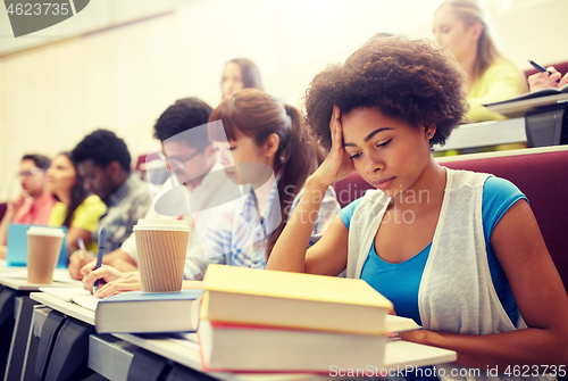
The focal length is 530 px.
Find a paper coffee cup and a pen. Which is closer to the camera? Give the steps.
Paper coffee cup: at (161, 254), depth: about 87.1 cm
Pen: at (100, 255), depth: about 113.5 cm
Comparison: 87.1 < 113.5
Closer to the camera: paper coffee cup
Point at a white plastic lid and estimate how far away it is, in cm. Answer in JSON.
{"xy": [163, 224], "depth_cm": 87.8}
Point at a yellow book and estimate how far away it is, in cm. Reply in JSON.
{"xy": [293, 300], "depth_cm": 63.1}
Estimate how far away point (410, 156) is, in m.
1.012
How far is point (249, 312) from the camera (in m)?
0.628
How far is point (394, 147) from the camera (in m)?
1.000
